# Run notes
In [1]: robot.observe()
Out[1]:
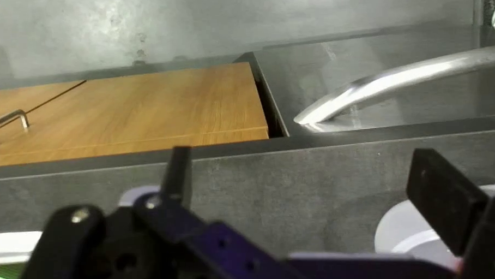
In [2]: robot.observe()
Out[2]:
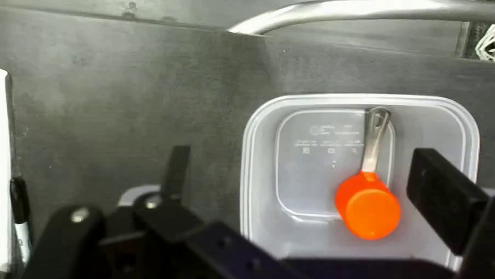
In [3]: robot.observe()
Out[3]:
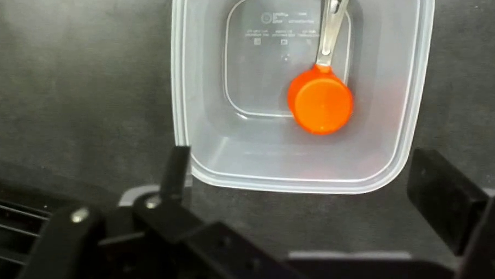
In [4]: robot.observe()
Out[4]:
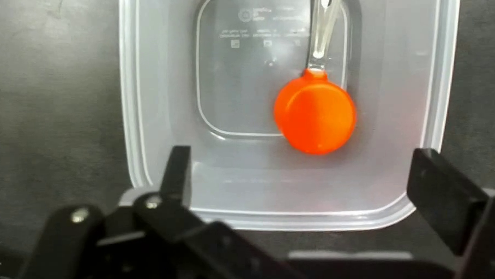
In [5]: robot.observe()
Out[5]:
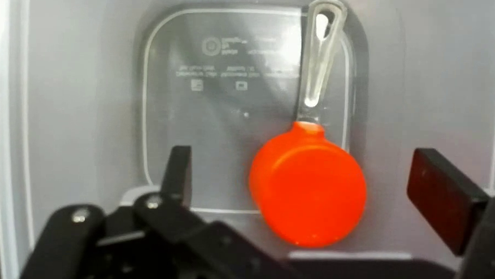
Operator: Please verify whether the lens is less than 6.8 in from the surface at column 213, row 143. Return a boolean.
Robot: False
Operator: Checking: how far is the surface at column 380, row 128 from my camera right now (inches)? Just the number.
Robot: 8.9
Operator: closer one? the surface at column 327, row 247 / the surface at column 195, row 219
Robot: surface at column 195, row 219
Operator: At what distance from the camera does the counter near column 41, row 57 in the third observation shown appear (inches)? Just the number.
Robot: 14.6
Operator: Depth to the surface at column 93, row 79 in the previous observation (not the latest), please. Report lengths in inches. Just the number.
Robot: 11.9
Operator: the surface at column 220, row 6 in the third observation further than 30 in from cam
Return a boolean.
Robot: False
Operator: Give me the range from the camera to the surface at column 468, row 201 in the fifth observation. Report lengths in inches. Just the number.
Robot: 5.0
